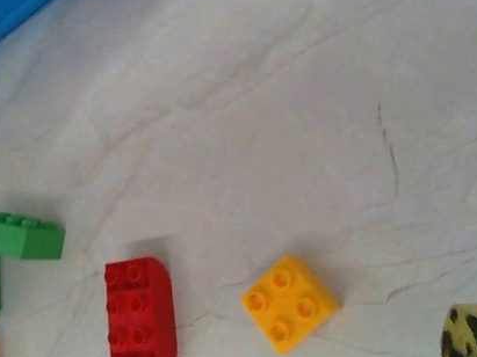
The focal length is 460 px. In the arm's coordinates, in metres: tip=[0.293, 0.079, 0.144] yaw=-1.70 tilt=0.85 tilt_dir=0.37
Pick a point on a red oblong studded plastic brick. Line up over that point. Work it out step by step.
Red oblong studded plastic brick: at (143, 348)
Going straight down, the gripper lands at: (358, 301)
Offset right in the picture ≈ -0.108 m
Offset up in the picture ≈ -0.024 m
Picture right, in the arm's axes = (cos(yaw), sin(yaw)) = (cos(-1.70), sin(-1.70)) = (-0.129, -0.992)
Picture up, in the arm's axes = (-sin(yaw), cos(yaw)) = (0.992, -0.129)
Move = offset right × picture right + offset up × picture up = -0.108 × (-0.129, -0.992) + (-0.024) × (0.992, -0.129) = (-0.010, 0.110) m
Target = tip + move = (0.293, 0.079) + (-0.010, 0.110) = (0.283, 0.189) m
Distance to move = √((-0.010)² + 0.110²) = 0.110 m
Lined up already (within 0.02 m)? 0.110 ≥ 0.02, so no
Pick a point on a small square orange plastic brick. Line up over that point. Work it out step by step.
Small square orange plastic brick: at (288, 301)
Going straight down, the gripper lands at: (358, 301)
Offset right in the picture ≈ -0.026 m
Offset up in the picture ≈ 0.001 m
Picture right, in the arm's axes = (cos(yaw), sin(yaw)) = (cos(-1.70), sin(-1.70)) = (-0.129, -0.992)
Picture up, in the arm's axes = (-sin(yaw), cos(yaw)) = (0.992, -0.129)
Move = offset right × picture right + offset up × picture up = -0.026 × (-0.129, -0.992) + 0.001 × (0.992, -0.129) = (0.004, 0.026) m
Target = tip + move = (0.293, 0.079) + (0.004, 0.026) = (0.297, 0.105) m
Distance to move = √(0.004² + 0.026²) = 0.026 m
Lined up already (within 0.02 m)? 0.026 ≥ 0.02, so no
